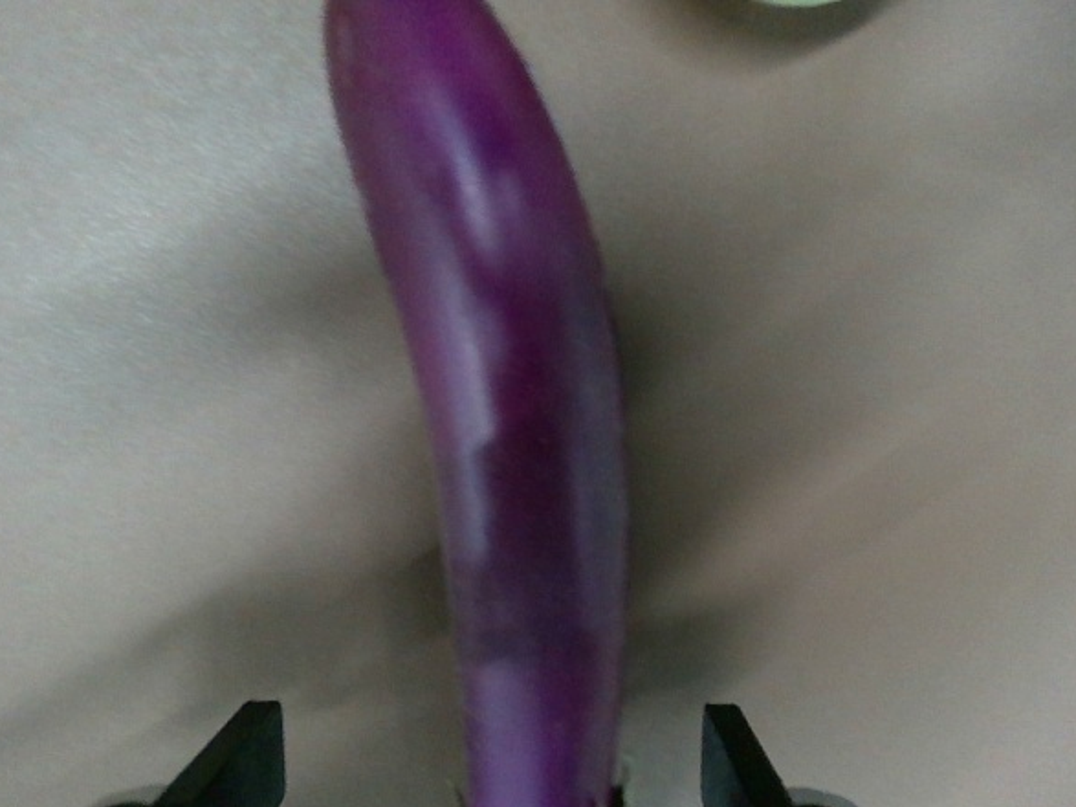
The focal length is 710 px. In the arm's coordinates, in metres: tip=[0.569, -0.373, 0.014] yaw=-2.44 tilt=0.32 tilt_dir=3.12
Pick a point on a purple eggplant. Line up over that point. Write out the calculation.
Purple eggplant: pixel (484, 239)
Spot straight below the gripper: (496, 716)
Offset right in the image ~ 0.000 m
Offset up in the image ~ 0.106 m
Image right, in the arm's axes = (cos(yaw), sin(yaw)) = (cos(-2.44), sin(-2.44)) = (-0.764, -0.645)
Image up, in the arm's axes = (-sin(yaw), cos(yaw)) = (0.645, -0.764)
Move = offset right * image right + offset up * image up = 0.000 * (-0.764, -0.645) + 0.106 * (0.645, -0.764) = (0.068, -0.081) m
Goal = tip + move = (0.569, -0.373) + (0.068, -0.081) = (0.637, -0.454) m
Distance to move = sqrt(0.068**2 + (-0.081)**2) = 0.106 m
Lined up before the move (within 0.02 m)? 0.106 >= 0.02, so no
